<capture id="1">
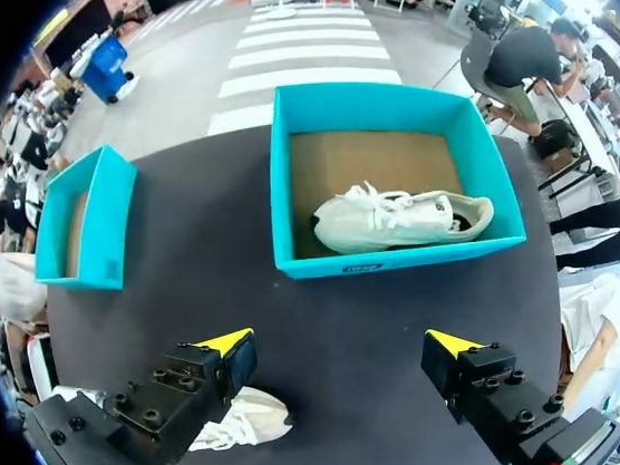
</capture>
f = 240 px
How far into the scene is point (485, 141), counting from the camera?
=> The depth is 12.4 inches.
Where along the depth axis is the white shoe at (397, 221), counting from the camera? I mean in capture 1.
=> 12.0 inches from the camera.
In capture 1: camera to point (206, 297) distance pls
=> I'd say 15.3 inches.
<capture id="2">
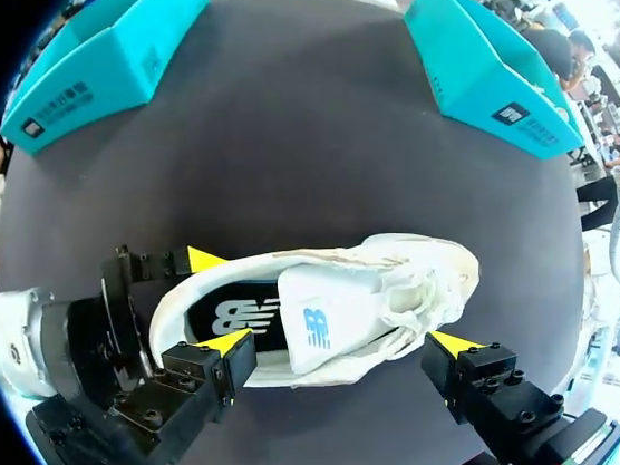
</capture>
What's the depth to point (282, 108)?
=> 9.7 inches from the camera.
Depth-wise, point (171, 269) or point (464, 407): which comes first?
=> It looks like point (464, 407) is nearer.
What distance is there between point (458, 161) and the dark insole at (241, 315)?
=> I get 12.9 inches.
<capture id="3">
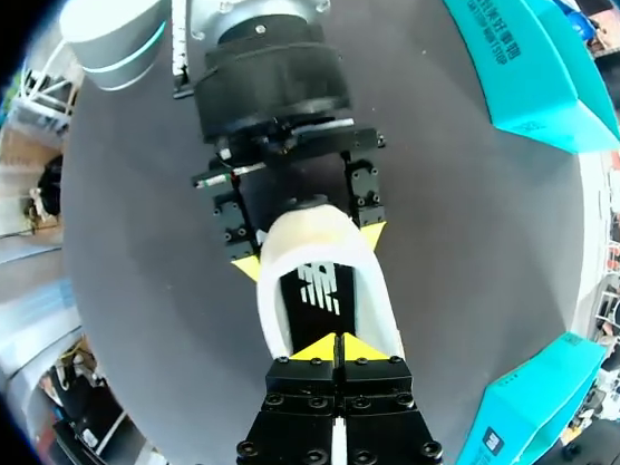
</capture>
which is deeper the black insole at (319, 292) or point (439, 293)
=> I think point (439, 293).
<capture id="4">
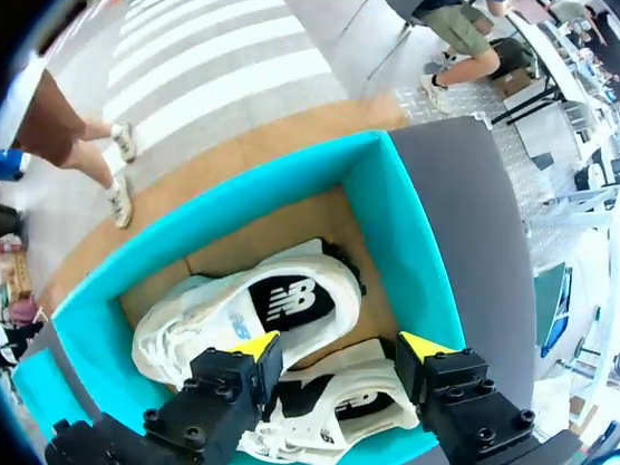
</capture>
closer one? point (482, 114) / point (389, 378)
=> Point (389, 378) sits closer.
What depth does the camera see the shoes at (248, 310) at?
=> 6.7 inches from the camera.
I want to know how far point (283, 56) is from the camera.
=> Looks like 42.9 inches.
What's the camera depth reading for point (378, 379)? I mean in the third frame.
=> Roughly 2.7 inches from the viewpoint.
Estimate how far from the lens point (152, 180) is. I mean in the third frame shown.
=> It's roughly 8.3 inches from the lens.
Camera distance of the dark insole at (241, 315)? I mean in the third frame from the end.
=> Roughly 6.7 inches from the viewpoint.
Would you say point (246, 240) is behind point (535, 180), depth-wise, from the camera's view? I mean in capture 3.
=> Nope.
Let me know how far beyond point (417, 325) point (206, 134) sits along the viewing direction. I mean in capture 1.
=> By about 43.0 inches.
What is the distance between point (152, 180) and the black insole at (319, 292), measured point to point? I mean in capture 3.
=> About 8.4 inches, straight-line.
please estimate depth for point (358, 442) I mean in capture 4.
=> Around 7.3 inches.
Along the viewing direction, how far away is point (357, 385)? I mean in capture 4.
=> 7.5 inches or so.
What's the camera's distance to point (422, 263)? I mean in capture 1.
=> Depth: 14.1 inches.
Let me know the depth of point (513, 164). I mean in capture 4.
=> That's 46.0 inches.
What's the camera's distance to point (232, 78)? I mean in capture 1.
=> Roughly 63.8 inches.
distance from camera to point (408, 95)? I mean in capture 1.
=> 13.8 inches, roughly.
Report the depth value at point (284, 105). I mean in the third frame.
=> Roughly 2.8 inches.
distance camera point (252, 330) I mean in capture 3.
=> Estimated at 8.8 inches.
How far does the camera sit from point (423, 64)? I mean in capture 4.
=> 46.4 inches from the camera.
